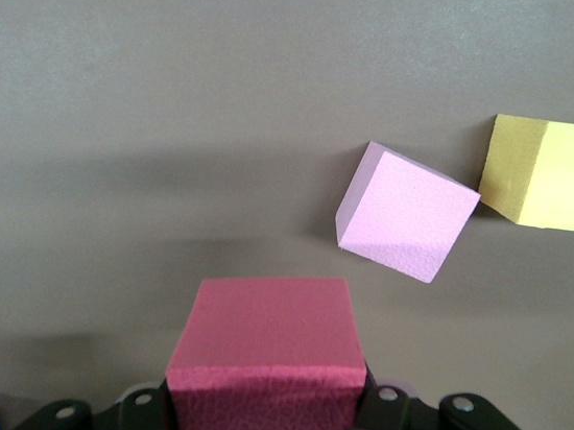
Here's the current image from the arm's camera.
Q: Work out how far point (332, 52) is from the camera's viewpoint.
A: Approximately 260 mm.
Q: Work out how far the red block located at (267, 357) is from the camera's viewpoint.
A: Approximately 120 mm.
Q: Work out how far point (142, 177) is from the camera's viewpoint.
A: Approximately 295 mm.
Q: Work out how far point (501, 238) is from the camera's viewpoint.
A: Approximately 287 mm.
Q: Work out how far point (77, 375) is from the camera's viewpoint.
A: Approximately 350 mm.
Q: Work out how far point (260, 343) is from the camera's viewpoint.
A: Approximately 127 mm.
